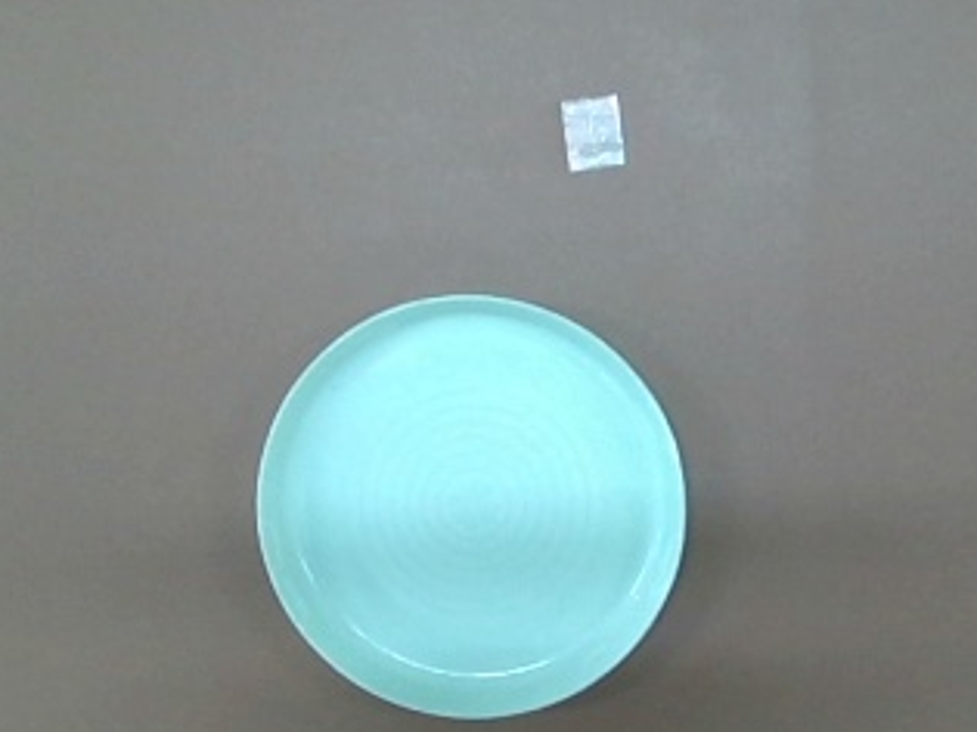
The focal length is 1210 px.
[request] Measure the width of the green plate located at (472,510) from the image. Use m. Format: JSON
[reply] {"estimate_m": 0.185}
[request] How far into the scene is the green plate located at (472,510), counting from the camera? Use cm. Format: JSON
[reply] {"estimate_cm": 52.9}
